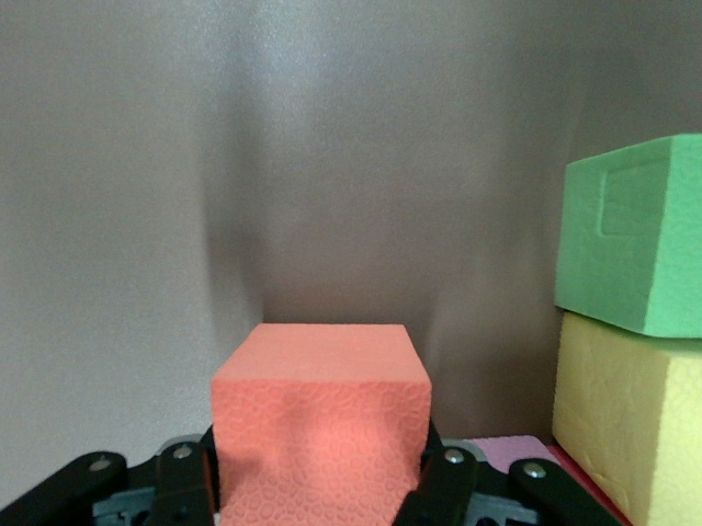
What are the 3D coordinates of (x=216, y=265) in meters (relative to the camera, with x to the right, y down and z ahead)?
(-0.056, -0.001, 0.174)

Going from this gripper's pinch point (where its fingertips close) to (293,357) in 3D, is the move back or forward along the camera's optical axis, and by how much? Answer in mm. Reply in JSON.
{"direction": "back", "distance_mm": 34}

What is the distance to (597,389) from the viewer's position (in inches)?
6.20

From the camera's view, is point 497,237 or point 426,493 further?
point 497,237

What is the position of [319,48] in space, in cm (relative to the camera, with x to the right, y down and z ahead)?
(-1.4, -8.6, 16.5)

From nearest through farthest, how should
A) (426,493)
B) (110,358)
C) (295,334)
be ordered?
(426,493) < (295,334) < (110,358)

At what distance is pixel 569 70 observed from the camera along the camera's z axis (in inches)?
6.74

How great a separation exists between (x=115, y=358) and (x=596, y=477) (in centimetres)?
19.5

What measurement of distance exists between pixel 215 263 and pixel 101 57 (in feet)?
0.293

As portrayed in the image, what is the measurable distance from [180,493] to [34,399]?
0.425 ft

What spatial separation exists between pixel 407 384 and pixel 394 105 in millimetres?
111

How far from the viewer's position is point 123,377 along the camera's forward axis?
0.583ft

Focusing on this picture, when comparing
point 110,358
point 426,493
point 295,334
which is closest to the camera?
point 426,493

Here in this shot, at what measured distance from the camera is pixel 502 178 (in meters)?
0.175

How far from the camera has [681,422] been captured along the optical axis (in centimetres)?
12.6

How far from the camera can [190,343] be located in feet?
0.582

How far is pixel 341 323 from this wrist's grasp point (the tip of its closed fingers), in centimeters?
4.2

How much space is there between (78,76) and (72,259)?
71mm

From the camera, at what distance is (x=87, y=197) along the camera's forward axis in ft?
0.550

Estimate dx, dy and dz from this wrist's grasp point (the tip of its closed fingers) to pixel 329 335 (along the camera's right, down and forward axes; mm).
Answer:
(1, -37, -9)

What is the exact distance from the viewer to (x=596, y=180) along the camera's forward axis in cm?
15.5

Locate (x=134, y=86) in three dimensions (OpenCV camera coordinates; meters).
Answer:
(-0.085, -0.071, 0.163)

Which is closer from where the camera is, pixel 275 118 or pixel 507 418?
pixel 275 118

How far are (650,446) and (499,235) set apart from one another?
9.0cm

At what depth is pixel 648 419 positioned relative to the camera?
131 millimetres

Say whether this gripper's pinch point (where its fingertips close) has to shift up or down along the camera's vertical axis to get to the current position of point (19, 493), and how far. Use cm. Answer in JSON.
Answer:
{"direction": "down", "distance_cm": 3.5}
